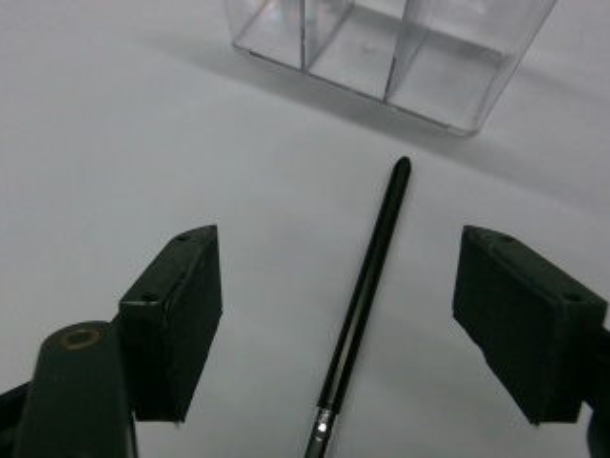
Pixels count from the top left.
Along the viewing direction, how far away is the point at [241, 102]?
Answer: 19.0 centimeters from the camera.
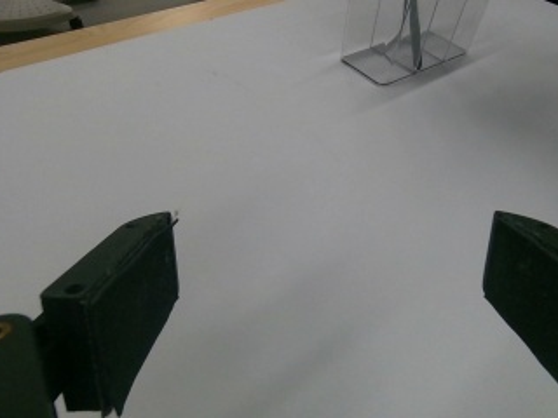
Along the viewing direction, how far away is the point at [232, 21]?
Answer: 40.4 centimeters from the camera.
